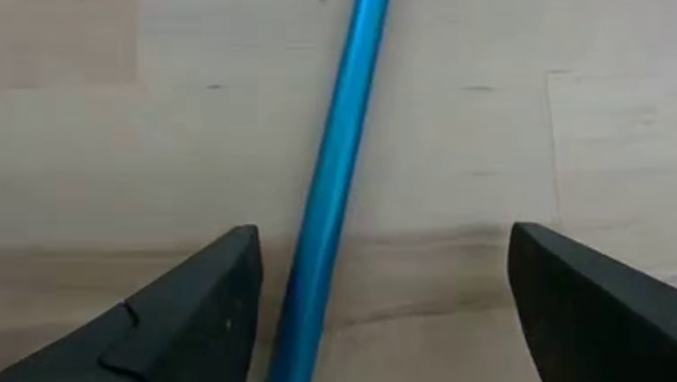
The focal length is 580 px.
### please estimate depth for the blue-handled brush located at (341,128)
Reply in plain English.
That's 0.114 m.

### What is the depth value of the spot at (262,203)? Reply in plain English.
The depth is 0.116 m.

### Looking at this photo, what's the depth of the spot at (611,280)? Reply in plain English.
Maybe 0.080 m.

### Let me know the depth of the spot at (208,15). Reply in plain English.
0.119 m from the camera.

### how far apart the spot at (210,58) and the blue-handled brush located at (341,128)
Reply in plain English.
I get 0.031 m.

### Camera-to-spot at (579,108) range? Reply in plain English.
Maybe 0.125 m.

